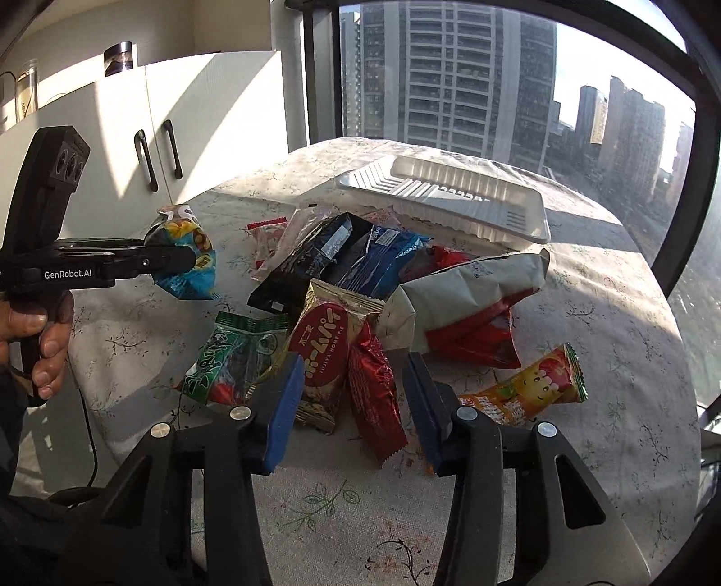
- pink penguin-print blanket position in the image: pink penguin-print blanket not found
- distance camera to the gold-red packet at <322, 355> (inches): 5.9
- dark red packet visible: yes
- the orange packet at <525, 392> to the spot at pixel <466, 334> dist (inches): 2.2
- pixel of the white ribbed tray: <450, 198>
